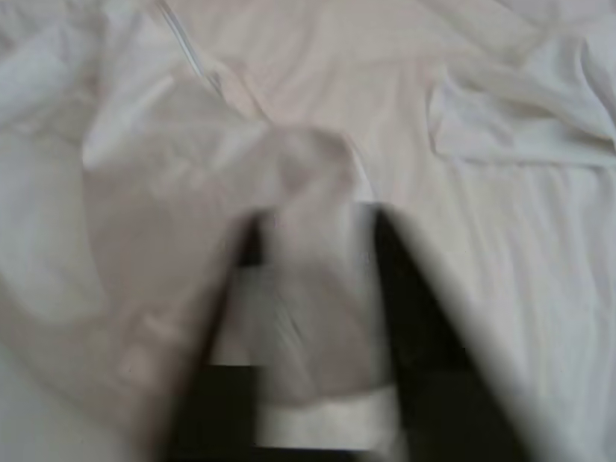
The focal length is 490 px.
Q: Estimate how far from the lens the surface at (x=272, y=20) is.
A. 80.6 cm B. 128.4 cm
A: A
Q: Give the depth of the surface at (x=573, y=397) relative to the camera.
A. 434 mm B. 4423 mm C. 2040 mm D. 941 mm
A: A
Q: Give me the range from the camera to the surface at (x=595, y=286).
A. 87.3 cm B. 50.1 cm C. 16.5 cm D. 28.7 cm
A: B
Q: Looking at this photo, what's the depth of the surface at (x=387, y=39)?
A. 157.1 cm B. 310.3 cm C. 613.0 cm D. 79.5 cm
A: D
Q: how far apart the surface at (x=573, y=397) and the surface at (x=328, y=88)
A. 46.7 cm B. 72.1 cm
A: A
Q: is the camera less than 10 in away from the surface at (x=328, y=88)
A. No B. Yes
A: A
